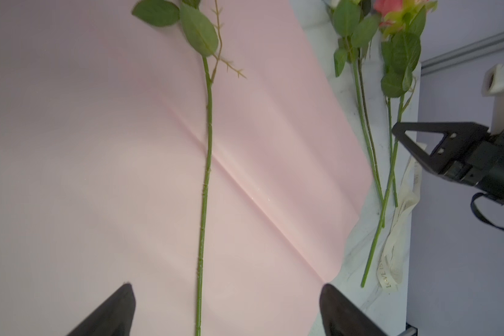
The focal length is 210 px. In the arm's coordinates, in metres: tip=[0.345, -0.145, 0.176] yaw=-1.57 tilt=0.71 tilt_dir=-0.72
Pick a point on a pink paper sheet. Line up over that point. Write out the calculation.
Pink paper sheet: at (75, 129)
Spot straight below the gripper: (158, 235)
Gap right in the image ≈ -0.076 m
Gap up in the image ≈ 0.099 m
Image right, in the arm's axes = (cos(yaw), sin(yaw)) = (cos(-1.57), sin(-1.57)) = (0.001, -1.000)
Image up, in the arm's axes = (-sin(yaw), cos(yaw)) = (1.000, 0.001)
Move = gap right × image right + gap up × image up = -0.076 × (0.001, -1.000) + 0.099 × (1.000, 0.001) = (0.099, 0.076) m
Goal = tip + move = (0.345, -0.145) + (0.099, 0.076) = (0.444, -0.069) m
Length of the move = √(0.099² + 0.076²) = 0.125 m
Lined up before the move (within 0.02 m)? 0.125 ≥ 0.02, so no
